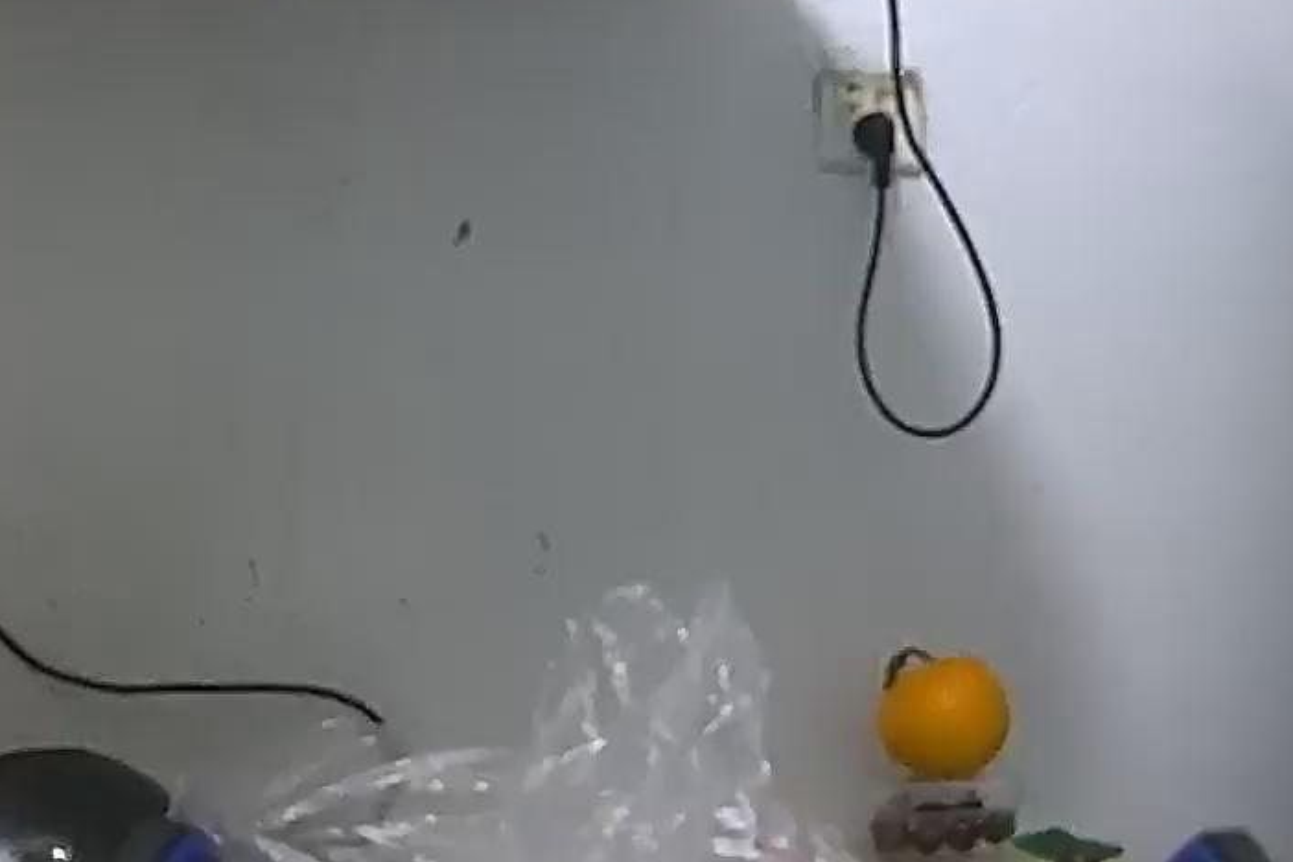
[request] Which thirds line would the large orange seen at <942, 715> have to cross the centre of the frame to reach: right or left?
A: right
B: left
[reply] B
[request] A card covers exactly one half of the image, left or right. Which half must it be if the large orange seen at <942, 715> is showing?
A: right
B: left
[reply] B
